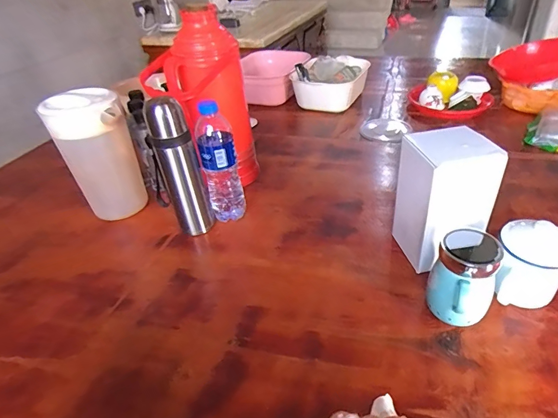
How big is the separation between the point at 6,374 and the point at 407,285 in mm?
572

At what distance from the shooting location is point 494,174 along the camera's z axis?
49.2 cm

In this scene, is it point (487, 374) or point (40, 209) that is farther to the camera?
point (40, 209)

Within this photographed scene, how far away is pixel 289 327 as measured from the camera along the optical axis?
0.531 metres

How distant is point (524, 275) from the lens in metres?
0.482

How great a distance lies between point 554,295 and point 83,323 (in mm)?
690

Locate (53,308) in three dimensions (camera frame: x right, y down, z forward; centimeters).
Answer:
(-34.9, 15.6, 61.9)

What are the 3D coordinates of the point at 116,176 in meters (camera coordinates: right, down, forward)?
(-0.324, -0.065, 0.787)

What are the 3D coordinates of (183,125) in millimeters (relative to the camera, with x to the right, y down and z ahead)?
(-155, -136, 627)

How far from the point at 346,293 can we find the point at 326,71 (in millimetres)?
864

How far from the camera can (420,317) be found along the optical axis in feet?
1.698

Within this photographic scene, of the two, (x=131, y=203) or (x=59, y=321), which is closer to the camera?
(x=59, y=321)

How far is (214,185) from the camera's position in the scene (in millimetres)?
717

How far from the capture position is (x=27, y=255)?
72.7 cm

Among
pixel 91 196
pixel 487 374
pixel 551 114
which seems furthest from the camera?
pixel 551 114

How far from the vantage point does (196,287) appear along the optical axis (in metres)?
0.621

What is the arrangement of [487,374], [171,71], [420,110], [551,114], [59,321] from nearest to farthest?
1. [487,374]
2. [59,321]
3. [171,71]
4. [551,114]
5. [420,110]

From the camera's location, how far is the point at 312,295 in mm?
573

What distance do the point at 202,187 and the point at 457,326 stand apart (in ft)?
1.622

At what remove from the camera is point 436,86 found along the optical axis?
1119 millimetres

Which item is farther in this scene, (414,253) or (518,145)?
(518,145)

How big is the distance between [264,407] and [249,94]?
103.2 centimetres

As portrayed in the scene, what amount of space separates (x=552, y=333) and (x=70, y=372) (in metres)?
0.645
